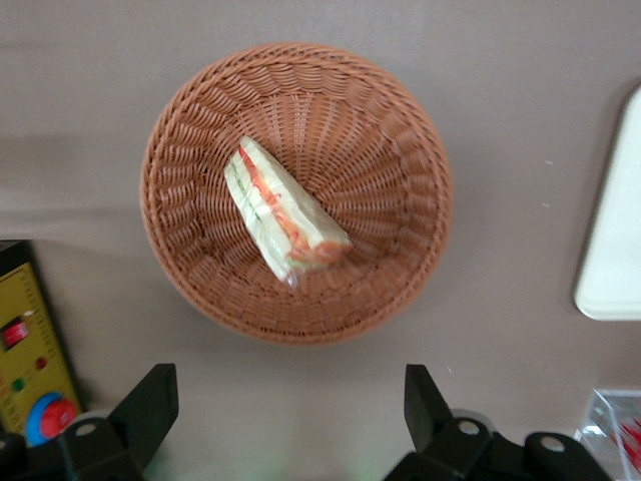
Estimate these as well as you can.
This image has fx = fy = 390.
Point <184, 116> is 4.8 centimetres above the table.
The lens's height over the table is 40.4 centimetres.
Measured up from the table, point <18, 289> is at 4.1 centimetres.
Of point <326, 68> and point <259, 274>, point <259, 274> is lower.
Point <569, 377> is 0.0 centimetres above the table.
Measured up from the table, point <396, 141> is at 1.9 centimetres.
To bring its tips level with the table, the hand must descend 27.3 centimetres.
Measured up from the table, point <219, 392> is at 0.0 centimetres.
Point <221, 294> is 3.8 centimetres above the table.
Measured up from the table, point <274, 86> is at 2.0 centimetres.
